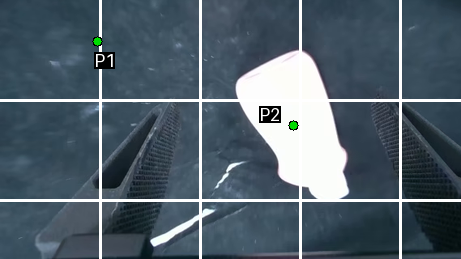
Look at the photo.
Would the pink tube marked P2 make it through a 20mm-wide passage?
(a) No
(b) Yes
a
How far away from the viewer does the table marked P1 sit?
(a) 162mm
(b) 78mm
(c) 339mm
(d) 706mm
a
